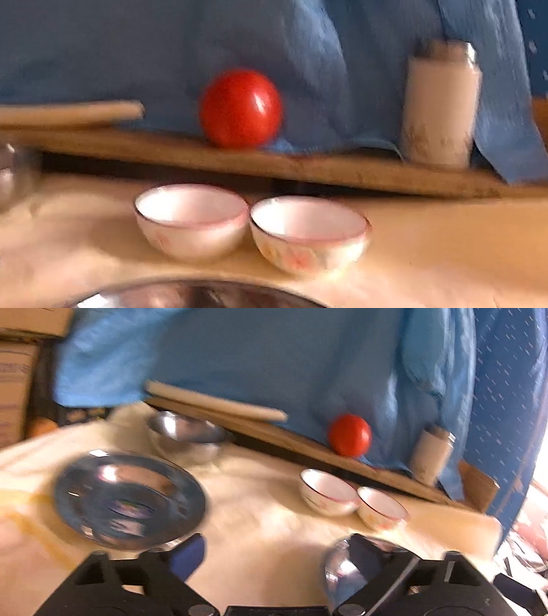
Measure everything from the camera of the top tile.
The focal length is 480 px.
Question: How wide must the gripper open to fit around the red ball at column 243, row 107 (metres)? Format: JSON
Answer: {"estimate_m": 0.070}

